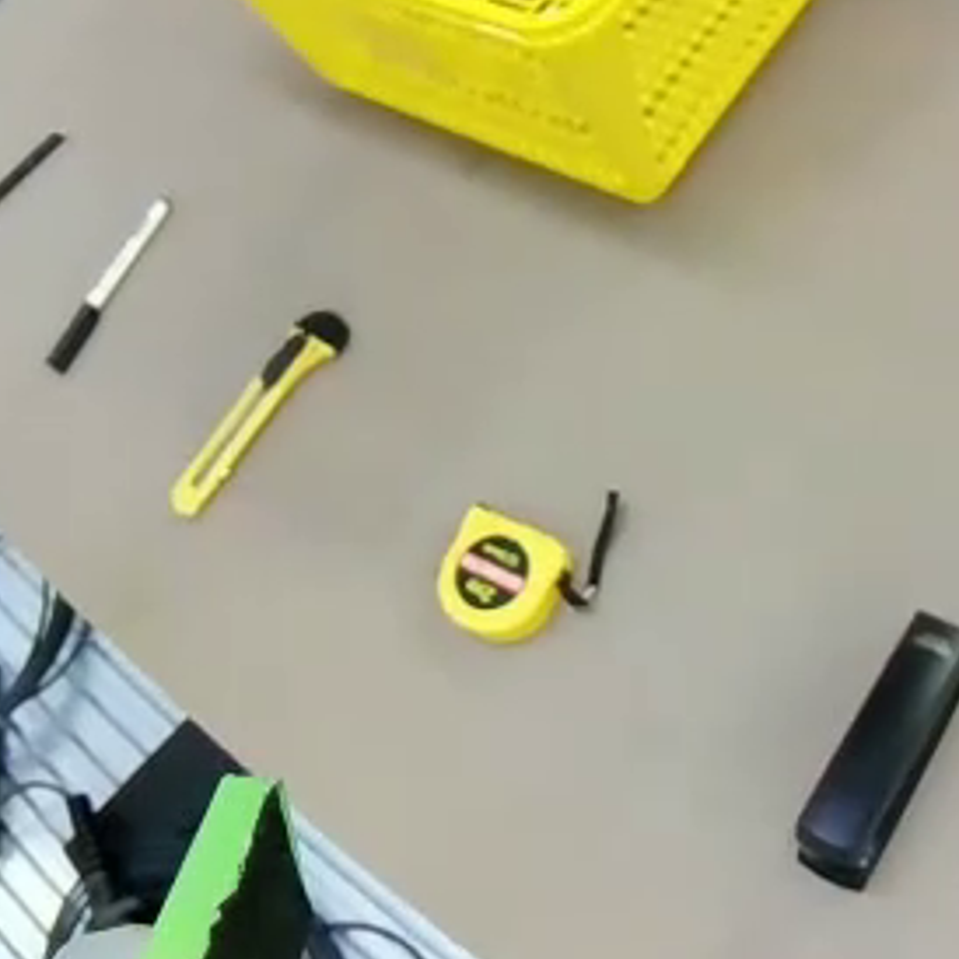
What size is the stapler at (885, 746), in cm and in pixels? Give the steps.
True span ~ 11.6 cm
Edge pixels: (820, 874), (949, 625)
Span in pixels = sqrt((949 - 820)**2 + (874 - 625)**2) = 280 px
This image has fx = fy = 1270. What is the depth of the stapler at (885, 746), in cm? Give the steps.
Distance = focal length * true span / span in pixels = 1270 * 11.6 / 280 = 52.6 cm
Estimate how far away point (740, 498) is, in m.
0.61
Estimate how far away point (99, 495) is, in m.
0.72
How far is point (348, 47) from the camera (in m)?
0.72
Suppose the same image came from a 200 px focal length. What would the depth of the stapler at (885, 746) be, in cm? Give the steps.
Distance = focal length * true span / span in pixels = 200 * 11.6 / 280 = 8.3 cm
